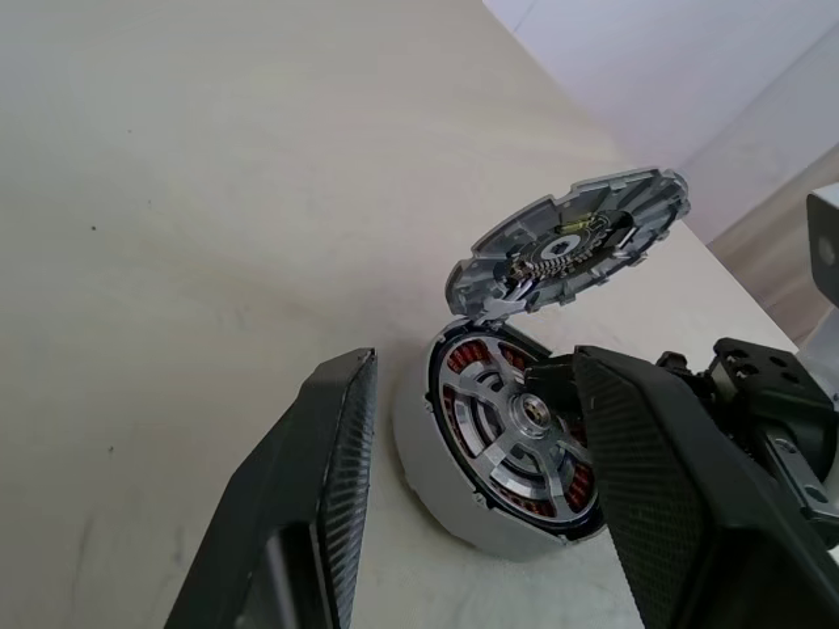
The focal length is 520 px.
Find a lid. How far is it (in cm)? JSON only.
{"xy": [560, 248], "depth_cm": 18.7}
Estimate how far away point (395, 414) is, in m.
0.194
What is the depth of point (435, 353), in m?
0.200
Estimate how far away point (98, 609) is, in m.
0.116
